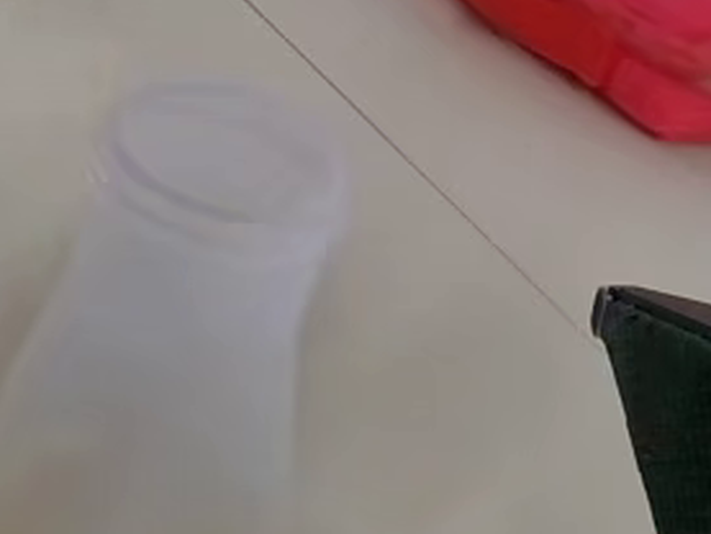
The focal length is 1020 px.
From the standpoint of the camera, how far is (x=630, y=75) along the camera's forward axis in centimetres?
58.3

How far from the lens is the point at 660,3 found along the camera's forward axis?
58.0 cm

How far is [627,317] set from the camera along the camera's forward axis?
4.01 inches

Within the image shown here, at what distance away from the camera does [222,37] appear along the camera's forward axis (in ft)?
1.692

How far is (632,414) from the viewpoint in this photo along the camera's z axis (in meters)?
0.100

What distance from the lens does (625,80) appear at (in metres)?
0.586

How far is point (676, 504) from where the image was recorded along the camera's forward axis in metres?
0.091

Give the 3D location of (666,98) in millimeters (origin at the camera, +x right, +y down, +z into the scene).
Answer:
(167, -92, 578)

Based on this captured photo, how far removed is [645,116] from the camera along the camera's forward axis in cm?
58.8

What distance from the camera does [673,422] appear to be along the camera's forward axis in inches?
3.62
